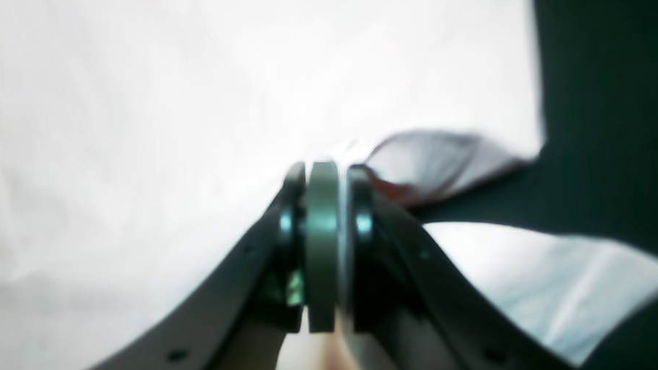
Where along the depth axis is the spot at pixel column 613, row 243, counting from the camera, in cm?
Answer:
It's 17.0 cm away.
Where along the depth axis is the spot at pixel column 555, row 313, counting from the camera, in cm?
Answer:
It's 15.8 cm away.
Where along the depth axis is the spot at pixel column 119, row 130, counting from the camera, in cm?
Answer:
It's 27.2 cm away.
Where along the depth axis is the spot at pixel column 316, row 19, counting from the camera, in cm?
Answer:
It's 22.9 cm away.
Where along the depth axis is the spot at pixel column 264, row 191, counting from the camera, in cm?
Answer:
It's 23.2 cm away.
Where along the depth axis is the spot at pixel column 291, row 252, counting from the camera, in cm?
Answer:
It's 9.1 cm away.
